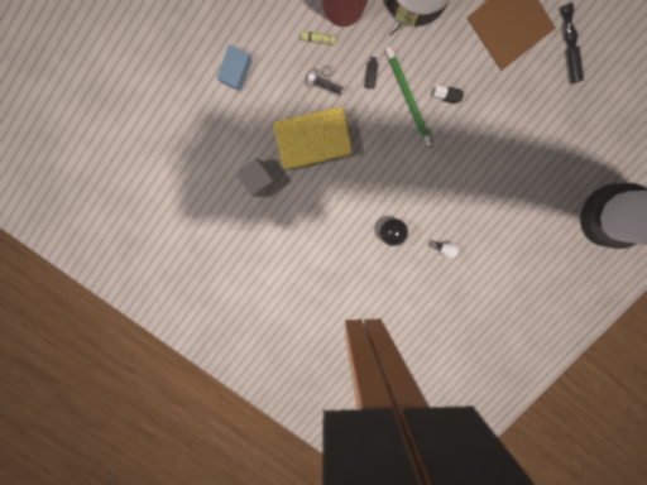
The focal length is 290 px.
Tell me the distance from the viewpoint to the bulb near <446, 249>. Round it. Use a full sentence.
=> Judging by eye, the bulb near <446, 249> is 0.40 m from the camera.
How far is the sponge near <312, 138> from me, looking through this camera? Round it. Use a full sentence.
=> The sponge near <312, 138> lies at roughly 0.38 m from the camera.
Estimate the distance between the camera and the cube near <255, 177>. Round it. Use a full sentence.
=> The camera sees the cube near <255, 177> at a depth of 0.37 m.
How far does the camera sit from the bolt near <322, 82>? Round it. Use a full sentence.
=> From the lens, the bolt near <322, 82> is about 0.37 m away.
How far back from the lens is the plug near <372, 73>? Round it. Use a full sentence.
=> The range from the camera to the plug near <372, 73> is 0.38 m.
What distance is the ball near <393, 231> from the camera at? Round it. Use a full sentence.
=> The z-distance from the camera to the ball near <393, 231> is 0.38 m.
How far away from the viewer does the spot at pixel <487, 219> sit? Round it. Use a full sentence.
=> The range from the camera to the spot at pixel <487, 219> is 0.41 m.
